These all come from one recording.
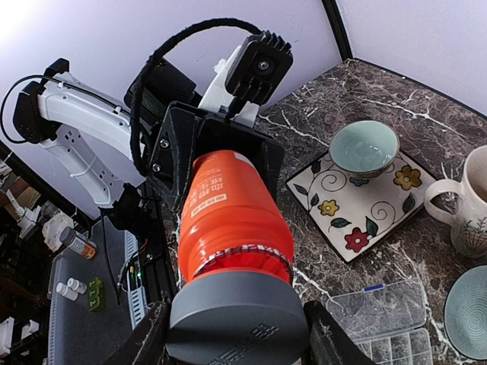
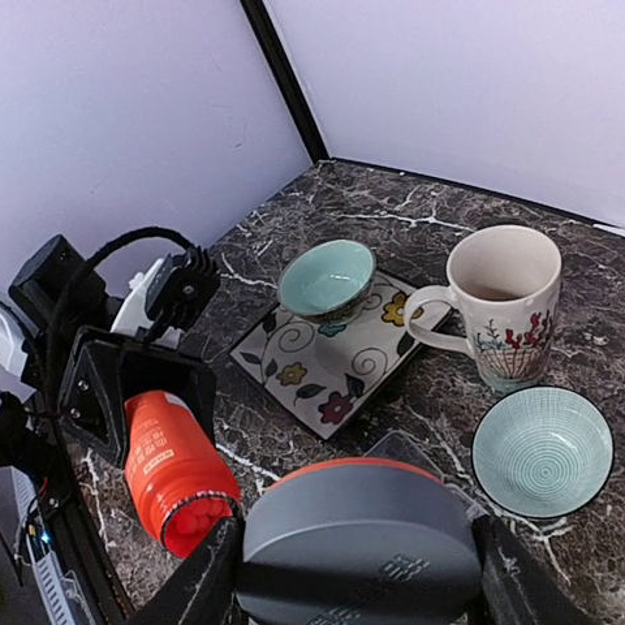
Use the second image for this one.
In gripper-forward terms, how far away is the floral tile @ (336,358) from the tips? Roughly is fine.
37 cm.
